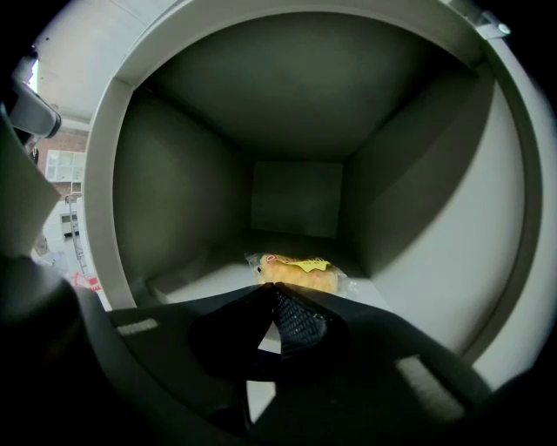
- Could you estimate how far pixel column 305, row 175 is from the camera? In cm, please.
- 37.8 centimeters
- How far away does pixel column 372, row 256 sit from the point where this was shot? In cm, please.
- 17.0 centimeters
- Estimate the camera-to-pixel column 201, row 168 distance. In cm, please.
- 19.7 centimeters
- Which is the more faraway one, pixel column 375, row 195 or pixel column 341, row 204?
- Pixel column 341, row 204
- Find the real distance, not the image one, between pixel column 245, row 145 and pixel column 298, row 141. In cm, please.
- 12.8 centimeters
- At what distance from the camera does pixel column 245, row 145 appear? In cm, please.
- 29.2 centimeters
